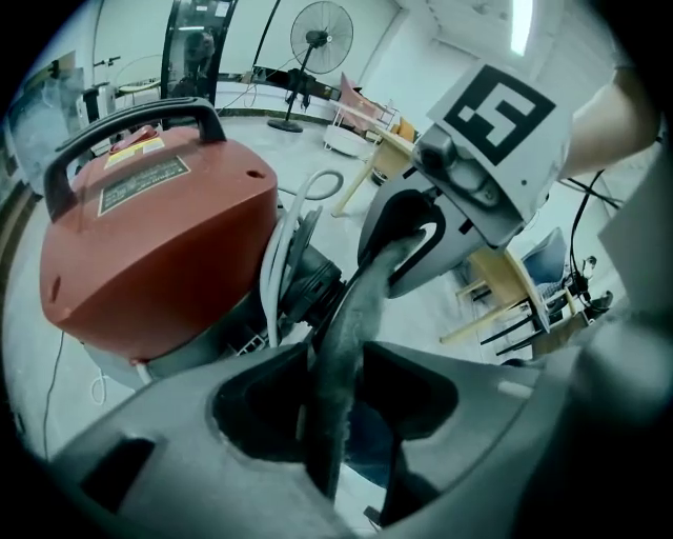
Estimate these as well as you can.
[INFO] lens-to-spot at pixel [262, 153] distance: 95.6 cm
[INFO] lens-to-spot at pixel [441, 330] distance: 70.4 cm
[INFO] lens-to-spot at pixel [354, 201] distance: 101.9 cm
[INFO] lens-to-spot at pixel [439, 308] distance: 78.1 cm
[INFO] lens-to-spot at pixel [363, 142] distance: 142.4 cm
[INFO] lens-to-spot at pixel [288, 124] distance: 144.9 cm
